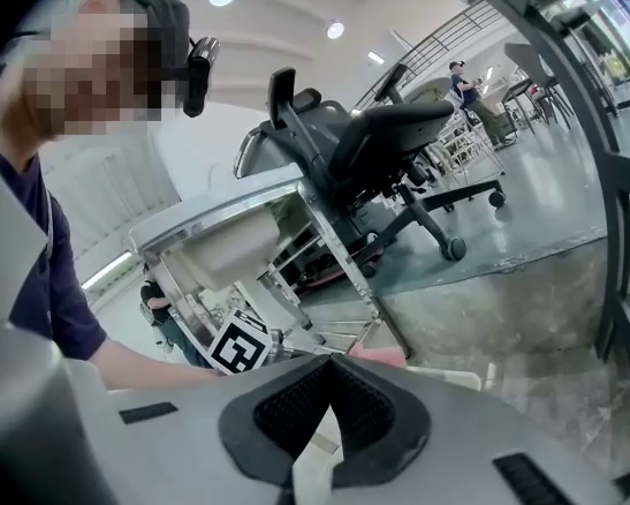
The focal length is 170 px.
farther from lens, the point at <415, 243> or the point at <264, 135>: The point at <264, 135>.
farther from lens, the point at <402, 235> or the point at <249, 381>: The point at <402, 235>.
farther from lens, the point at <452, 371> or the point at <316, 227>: The point at <316, 227>.
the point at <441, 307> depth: 0.380 metres.
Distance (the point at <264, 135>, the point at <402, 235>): 0.976 metres.
